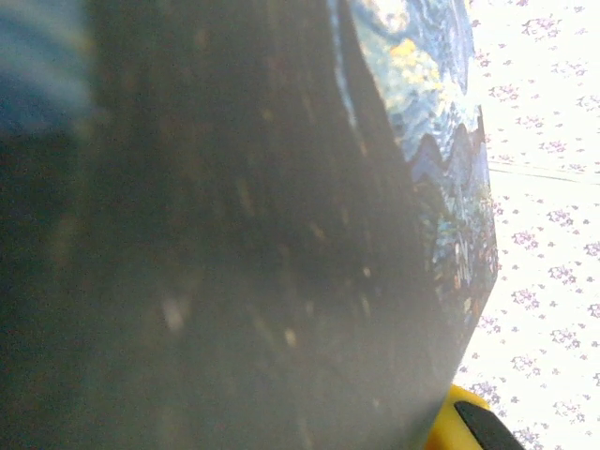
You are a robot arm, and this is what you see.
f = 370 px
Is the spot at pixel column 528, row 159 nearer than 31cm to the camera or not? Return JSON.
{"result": false}

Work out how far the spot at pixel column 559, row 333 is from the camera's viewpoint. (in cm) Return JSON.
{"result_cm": 61.4}

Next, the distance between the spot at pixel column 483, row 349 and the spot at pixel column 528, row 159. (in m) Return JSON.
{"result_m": 0.349}

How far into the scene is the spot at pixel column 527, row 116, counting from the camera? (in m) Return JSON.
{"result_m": 0.581}

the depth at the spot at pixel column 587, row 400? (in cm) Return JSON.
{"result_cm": 58.0}

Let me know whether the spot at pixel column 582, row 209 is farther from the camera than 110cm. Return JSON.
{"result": false}

